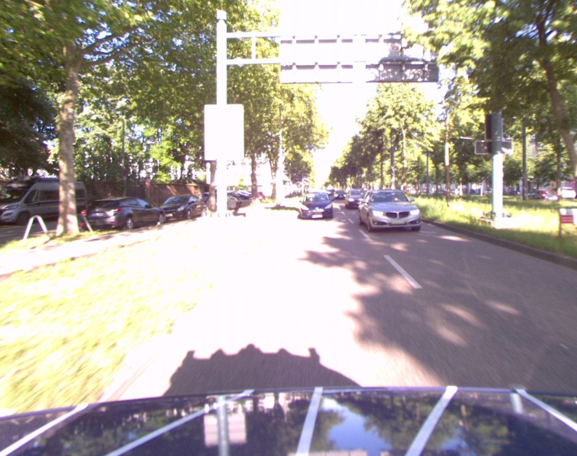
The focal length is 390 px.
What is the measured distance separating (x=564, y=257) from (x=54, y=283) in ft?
30.4

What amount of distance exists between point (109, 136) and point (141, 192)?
18.5 metres

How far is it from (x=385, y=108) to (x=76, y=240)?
2076 cm

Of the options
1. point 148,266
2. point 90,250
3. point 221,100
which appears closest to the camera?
point 148,266

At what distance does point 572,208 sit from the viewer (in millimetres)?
23174

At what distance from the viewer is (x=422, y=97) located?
26.0 m

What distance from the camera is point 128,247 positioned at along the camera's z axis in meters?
11.0

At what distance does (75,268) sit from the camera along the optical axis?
25.9 ft

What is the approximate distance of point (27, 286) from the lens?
6.63 m

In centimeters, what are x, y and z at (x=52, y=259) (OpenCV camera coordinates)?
(-524, 65, 942)

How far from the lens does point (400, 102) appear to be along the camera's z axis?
83.3 feet

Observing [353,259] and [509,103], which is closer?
[353,259]

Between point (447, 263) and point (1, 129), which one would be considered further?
point (1, 129)

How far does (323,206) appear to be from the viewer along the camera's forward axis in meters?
21.8

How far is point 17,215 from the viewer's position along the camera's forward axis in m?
22.4

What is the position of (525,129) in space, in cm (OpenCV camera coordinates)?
(1979, -814, 3053)

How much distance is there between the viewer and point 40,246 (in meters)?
12.5

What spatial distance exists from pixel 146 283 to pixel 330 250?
204 inches

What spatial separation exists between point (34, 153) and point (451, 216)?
92.6ft

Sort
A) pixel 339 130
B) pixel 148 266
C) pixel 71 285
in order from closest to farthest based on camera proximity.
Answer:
pixel 71 285
pixel 148 266
pixel 339 130

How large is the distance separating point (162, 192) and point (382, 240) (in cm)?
3554

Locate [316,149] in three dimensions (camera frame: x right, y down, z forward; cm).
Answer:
(397, -1071, 5204)

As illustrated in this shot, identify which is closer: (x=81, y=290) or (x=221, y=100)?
(x=81, y=290)
